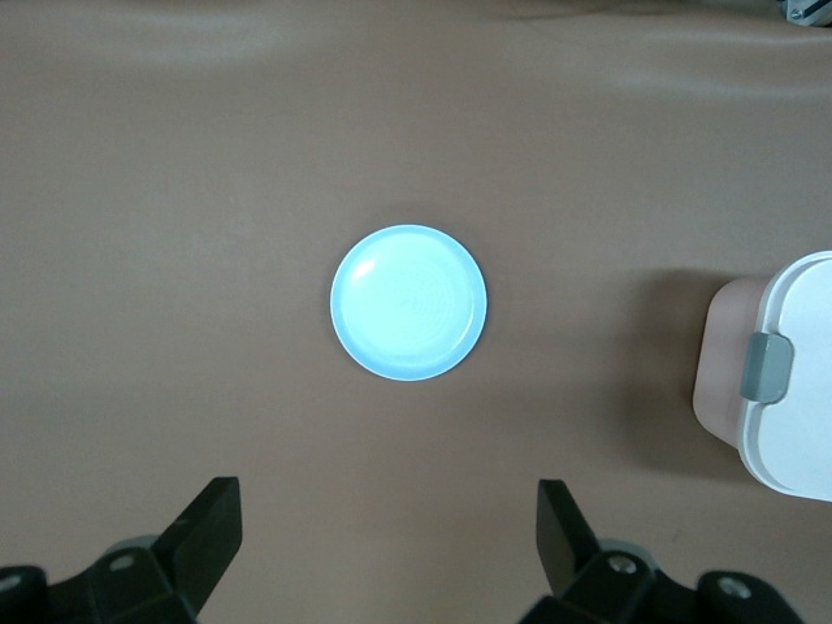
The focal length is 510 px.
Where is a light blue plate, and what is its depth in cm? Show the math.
Location: (408, 302)
Edge pixels: (330, 303), (486, 303)
Apparent size = 486 - 330 = 156 px
Physical size ~ 18.6 cm
Depth = focal length * physical size / apparent size = 510 * 18.6 / 156 = 60.8 cm
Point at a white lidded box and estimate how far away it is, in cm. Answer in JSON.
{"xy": [793, 376], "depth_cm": 47.0}
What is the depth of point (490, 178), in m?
0.611
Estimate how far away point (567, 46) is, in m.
0.602
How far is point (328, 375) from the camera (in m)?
0.624
